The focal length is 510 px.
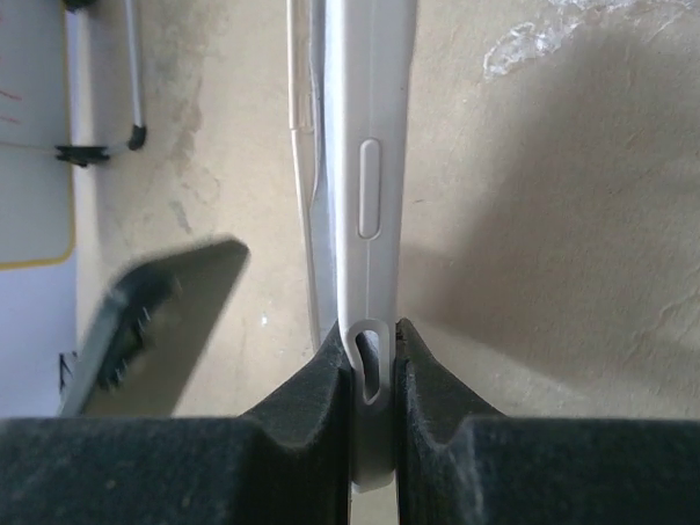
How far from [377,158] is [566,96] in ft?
0.318

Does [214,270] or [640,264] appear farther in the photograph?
[214,270]

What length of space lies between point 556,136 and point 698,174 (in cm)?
4.2

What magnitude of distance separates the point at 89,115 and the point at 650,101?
528 mm

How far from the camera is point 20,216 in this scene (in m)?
0.445

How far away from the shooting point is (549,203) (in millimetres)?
156

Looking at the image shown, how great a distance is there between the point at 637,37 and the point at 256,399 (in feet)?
0.852

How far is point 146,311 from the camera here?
14.0 centimetres

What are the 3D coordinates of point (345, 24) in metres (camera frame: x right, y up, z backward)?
(0.000, 0.033, -0.071)

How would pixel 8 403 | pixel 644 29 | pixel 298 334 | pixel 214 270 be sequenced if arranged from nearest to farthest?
pixel 644 29 < pixel 214 270 < pixel 298 334 < pixel 8 403

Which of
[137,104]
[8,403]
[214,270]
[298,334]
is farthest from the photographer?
[8,403]

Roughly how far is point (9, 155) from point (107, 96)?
0.097 m

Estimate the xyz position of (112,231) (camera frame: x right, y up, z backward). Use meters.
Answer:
(-0.223, 0.029, -0.489)

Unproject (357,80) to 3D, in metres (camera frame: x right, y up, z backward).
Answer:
(0.001, 0.027, -0.075)

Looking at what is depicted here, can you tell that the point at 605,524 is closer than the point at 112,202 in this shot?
Yes

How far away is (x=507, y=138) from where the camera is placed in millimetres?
165

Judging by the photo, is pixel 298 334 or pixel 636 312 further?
pixel 298 334

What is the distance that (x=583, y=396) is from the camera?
0.150m

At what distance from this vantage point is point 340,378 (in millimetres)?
98

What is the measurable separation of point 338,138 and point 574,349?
0.111 metres

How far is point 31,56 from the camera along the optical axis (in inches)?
17.83

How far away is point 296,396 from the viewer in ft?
0.287

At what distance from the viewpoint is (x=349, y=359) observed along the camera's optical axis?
0.105 meters
